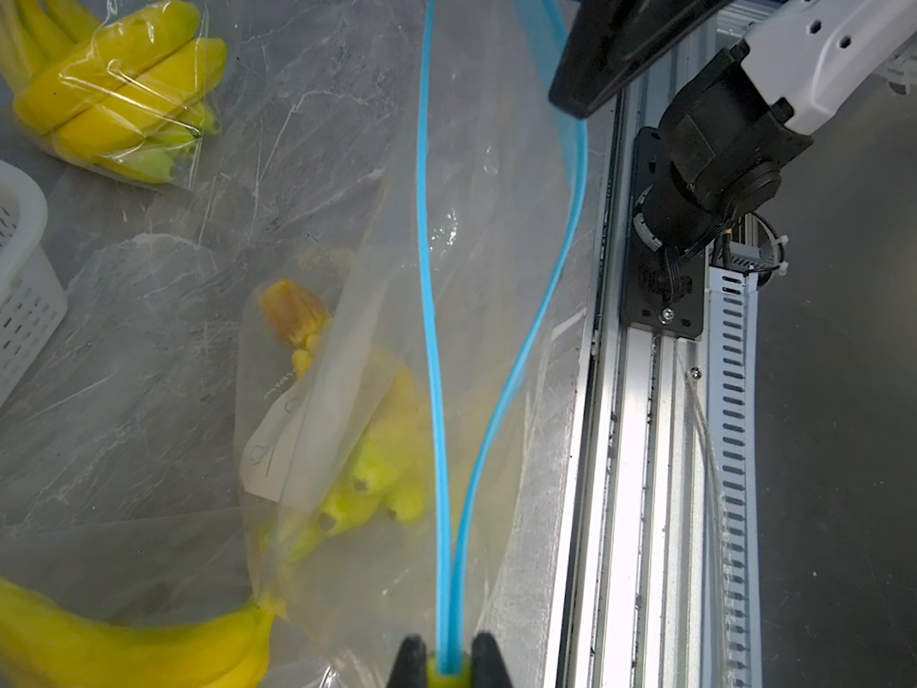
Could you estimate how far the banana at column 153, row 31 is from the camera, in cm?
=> 36.9
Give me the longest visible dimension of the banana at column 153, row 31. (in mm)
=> 145
